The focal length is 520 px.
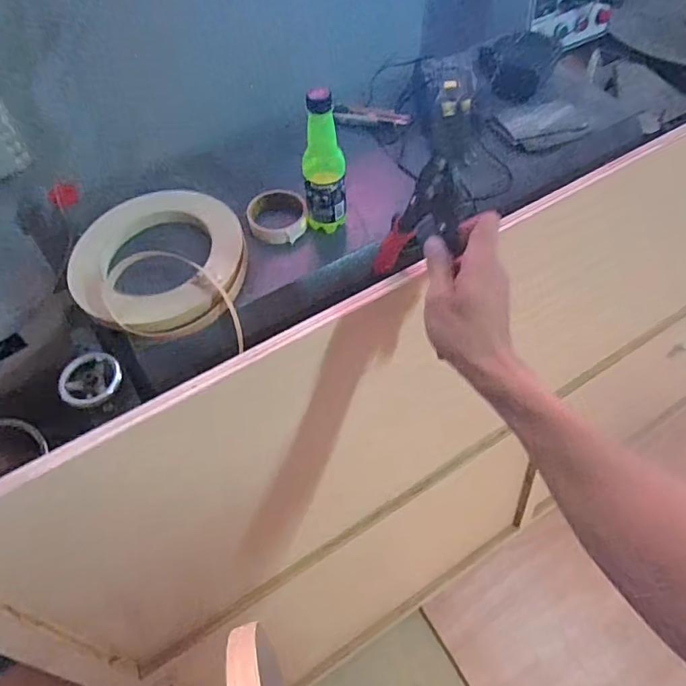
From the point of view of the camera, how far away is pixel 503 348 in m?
0.411

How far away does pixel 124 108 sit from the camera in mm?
1014

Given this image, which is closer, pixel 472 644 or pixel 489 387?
pixel 489 387

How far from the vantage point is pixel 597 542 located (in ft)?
1.167

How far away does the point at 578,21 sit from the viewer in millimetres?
1088

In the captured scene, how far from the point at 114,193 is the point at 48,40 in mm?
275

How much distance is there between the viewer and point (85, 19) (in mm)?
904

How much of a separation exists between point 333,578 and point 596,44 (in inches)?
55.46

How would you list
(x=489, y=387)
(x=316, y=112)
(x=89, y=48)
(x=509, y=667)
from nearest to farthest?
(x=489, y=387)
(x=316, y=112)
(x=89, y=48)
(x=509, y=667)

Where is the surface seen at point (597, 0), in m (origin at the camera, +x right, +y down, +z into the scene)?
(0.526, -0.709, 1.069)

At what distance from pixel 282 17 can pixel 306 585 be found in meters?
1.260

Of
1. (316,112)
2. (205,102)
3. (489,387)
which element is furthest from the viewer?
(205,102)

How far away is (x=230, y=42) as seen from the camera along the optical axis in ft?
3.521

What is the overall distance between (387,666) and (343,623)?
14.2 cm

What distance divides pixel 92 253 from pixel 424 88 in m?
0.586

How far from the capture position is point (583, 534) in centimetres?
36.3

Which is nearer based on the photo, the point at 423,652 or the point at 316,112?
the point at 316,112

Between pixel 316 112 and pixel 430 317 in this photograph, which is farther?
pixel 316 112

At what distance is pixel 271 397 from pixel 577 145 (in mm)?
658

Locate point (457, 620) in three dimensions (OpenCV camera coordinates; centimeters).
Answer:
(27.7, 67.5, 125.5)

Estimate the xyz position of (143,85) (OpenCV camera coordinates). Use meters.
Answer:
(-0.392, -0.508, 1.018)

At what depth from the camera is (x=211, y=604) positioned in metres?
0.810

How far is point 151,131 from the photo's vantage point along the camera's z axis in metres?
1.054
